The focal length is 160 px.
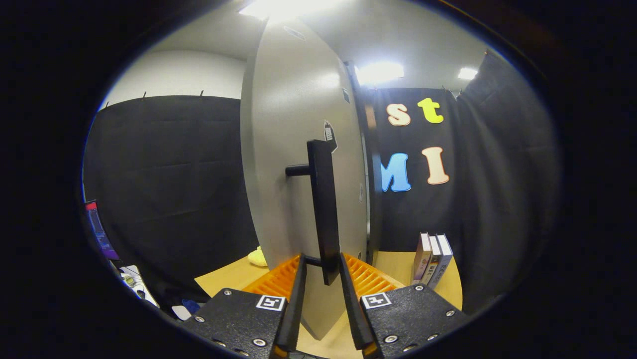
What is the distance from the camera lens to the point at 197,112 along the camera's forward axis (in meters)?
0.848

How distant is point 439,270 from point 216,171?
4.611 ft

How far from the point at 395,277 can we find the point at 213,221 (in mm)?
1205

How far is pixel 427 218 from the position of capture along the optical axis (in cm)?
97.2

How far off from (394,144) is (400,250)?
0.913m

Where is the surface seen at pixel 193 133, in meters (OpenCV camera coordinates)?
(-0.949, -0.441, 0.853)

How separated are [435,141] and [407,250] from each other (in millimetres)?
961

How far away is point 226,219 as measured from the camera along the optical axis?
1.054 m

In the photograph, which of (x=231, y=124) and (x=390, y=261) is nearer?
(x=390, y=261)

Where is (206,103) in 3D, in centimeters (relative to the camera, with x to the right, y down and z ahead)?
(-94.5, -76.2, 89.1)

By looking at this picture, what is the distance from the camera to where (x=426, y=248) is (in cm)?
42.7

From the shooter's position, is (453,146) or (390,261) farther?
(453,146)

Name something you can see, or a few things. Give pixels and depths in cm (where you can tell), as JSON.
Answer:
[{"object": "black handle", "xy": [324, 210]}, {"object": "grey cabinet door", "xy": [293, 149]}, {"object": "wooden desk", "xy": [398, 267], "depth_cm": 61.0}]

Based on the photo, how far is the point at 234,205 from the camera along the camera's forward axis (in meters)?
1.114

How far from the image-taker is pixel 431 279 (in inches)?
14.90

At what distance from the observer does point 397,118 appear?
1.093 m

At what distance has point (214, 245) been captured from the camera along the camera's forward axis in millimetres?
954

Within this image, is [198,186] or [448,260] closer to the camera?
[448,260]
